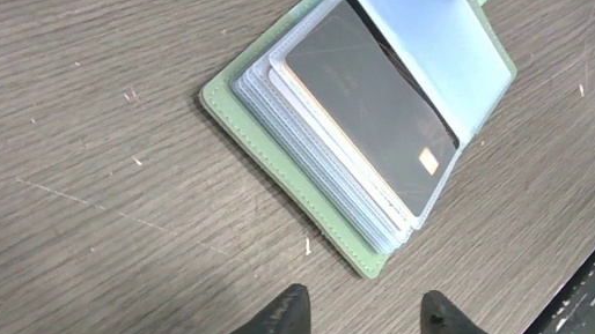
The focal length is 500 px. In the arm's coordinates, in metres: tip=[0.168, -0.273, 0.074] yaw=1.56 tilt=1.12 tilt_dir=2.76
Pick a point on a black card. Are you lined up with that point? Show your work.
Black card: at (342, 62)
Going straight down, the gripper lands at: (274, 300)
Gap right in the image: about 0.016 m
Gap up in the image: about 0.095 m
Image right, in the arm's axes = (cos(yaw), sin(yaw)) = (cos(1.56), sin(1.56)) = (0.011, 1.000)
Image up, in the arm's axes = (-sin(yaw), cos(yaw)) = (-1.000, 0.011)
Move = gap right * image right + gap up * image up = 0.016 * (0.011, 1.000) + 0.095 * (-1.000, 0.011) = (-0.095, 0.017) m
Target = tip + move = (0.168, -0.273) + (-0.095, 0.017) = (0.073, -0.256) m
Length of the move = sqrt((-0.095)^2 + 0.017^2) = 0.097 m
Lined up (within 0.02 m)? 0.097 >= 0.02, so no
